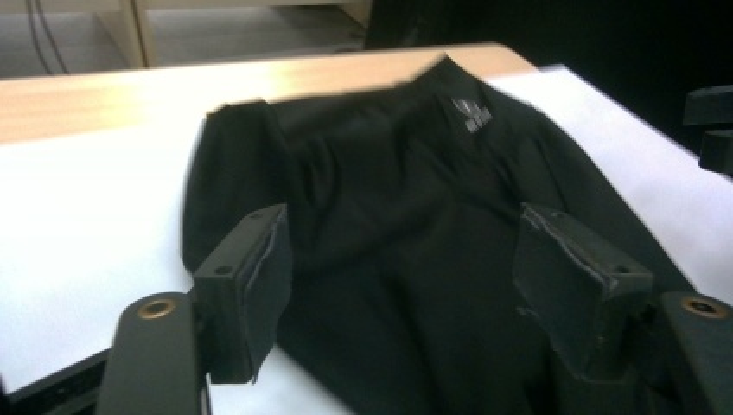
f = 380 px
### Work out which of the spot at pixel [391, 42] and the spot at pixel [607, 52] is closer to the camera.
spot at pixel [607, 52]

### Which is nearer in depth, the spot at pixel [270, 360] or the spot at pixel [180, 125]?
spot at pixel [270, 360]

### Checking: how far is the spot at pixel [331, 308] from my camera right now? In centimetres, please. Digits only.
19.0

